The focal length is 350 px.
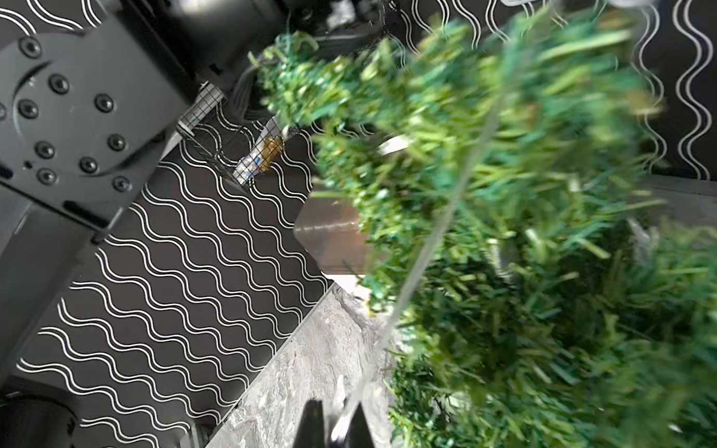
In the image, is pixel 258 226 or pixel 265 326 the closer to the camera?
pixel 258 226

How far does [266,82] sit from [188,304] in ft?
1.885

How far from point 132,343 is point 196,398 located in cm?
16.7

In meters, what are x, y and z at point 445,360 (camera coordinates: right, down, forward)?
(0.041, 0.061, 0.171)

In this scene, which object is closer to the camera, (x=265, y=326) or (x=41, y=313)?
(x=41, y=313)

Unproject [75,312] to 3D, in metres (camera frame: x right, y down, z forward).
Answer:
(-0.437, 0.127, 0.518)

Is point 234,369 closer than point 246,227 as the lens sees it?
No

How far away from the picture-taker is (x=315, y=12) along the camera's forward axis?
0.422ft

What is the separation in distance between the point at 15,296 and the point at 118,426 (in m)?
0.599

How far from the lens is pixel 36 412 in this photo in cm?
22.9

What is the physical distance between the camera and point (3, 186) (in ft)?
0.442

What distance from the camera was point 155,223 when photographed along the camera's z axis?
1.813 feet

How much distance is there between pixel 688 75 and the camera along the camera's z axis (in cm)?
39.4

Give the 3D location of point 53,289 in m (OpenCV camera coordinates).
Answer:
(-0.142, 0.028, 0.156)

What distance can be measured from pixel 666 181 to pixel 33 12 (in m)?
0.830

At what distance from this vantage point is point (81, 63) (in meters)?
0.123

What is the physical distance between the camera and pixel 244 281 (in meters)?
0.662

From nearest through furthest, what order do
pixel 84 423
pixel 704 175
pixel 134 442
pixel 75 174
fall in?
pixel 75 174, pixel 704 175, pixel 84 423, pixel 134 442

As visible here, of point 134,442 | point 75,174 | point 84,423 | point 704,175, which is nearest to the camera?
point 75,174

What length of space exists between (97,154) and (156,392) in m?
0.625

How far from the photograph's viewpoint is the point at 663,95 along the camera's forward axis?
424mm

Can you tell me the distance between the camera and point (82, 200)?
14.7cm

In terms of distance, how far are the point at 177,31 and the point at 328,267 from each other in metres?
0.392
